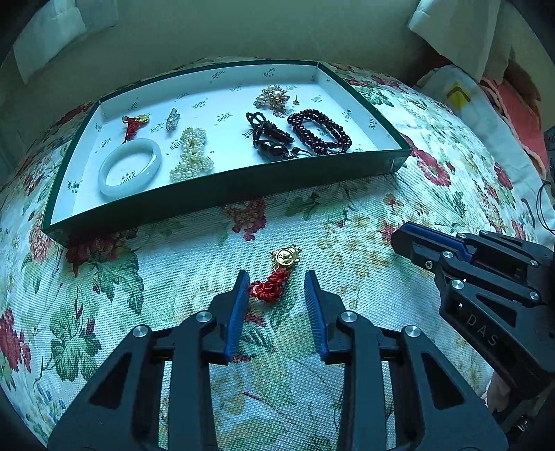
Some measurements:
Input: farther from camera: pixel [394, 151] or pixel [306, 151]?
Output: pixel [306, 151]
Input: the depth at pixel [284, 141] in mm?
Output: 184
Input: Work out which of pixel [99, 248] and pixel [171, 331] is closer to the camera.
Output: pixel [171, 331]
Input: Is pixel [346, 92] in excess of 140 millimetres from the lens?
Output: yes
